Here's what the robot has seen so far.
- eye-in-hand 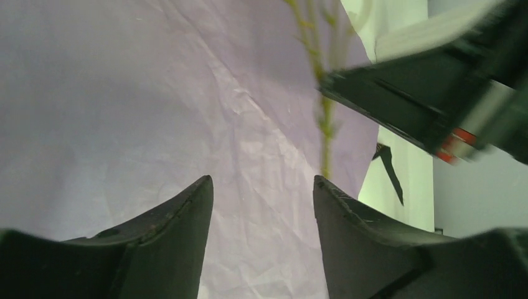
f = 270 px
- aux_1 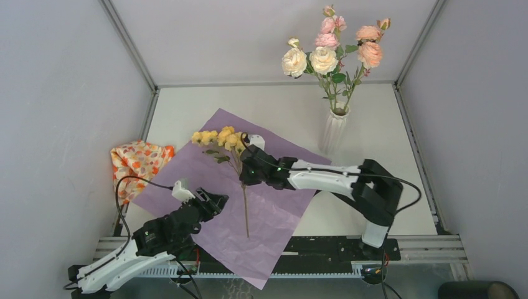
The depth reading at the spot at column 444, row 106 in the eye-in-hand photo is 16.2 cm.
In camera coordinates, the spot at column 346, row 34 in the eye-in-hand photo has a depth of 41.2 cm.
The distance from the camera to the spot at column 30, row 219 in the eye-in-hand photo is 14.0 cm.
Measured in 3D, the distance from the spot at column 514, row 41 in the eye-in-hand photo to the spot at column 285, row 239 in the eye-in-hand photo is 23.8 cm.
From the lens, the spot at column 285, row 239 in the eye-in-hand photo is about 28.6 cm away.
